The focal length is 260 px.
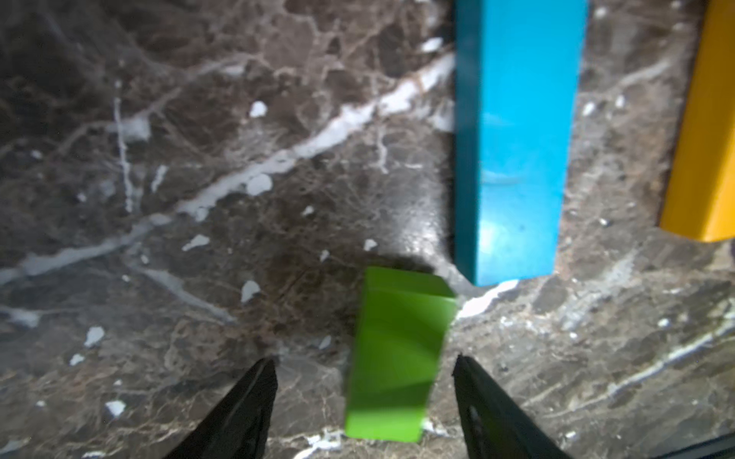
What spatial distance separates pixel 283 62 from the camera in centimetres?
7.3

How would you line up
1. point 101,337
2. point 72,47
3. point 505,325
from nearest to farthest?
1. point 72,47
2. point 101,337
3. point 505,325

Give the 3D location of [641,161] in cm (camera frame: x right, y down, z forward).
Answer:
(10.6, -2.1, 9.7)

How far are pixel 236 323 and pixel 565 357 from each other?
0.481 feet

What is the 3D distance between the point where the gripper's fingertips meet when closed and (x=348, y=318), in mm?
17

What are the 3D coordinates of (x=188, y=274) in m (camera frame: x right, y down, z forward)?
(-0.058, 0.016, 0.087)

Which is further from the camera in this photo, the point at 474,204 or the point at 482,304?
the point at 482,304

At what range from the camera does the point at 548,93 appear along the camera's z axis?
0.231ft

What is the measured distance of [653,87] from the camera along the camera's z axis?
0.293ft

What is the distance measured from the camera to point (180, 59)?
7.0cm

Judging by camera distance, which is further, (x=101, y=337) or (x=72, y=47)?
(x=101, y=337)

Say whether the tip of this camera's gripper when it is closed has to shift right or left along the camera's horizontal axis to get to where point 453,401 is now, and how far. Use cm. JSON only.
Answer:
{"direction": "right", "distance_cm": 4.3}

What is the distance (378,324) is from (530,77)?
79 millimetres

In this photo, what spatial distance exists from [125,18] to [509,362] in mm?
176

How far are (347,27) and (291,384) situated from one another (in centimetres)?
12.1

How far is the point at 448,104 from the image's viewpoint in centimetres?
8.2

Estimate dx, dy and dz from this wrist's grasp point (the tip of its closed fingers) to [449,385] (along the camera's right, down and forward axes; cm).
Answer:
(4.0, 1.9, 2.2)

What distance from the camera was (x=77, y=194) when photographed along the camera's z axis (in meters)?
0.076

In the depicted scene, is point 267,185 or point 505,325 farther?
point 505,325

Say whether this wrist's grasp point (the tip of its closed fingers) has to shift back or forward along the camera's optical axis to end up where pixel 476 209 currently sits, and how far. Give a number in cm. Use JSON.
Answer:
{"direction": "back", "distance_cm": 1.7}

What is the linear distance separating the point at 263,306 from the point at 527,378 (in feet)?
0.409

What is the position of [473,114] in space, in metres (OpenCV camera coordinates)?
(0.032, -0.029, 0.073)

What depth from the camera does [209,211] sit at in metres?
0.082

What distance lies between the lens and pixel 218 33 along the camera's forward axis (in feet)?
0.227

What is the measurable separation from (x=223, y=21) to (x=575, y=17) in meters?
0.092

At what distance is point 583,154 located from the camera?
0.305 feet

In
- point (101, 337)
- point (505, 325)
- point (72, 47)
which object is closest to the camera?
point (72, 47)
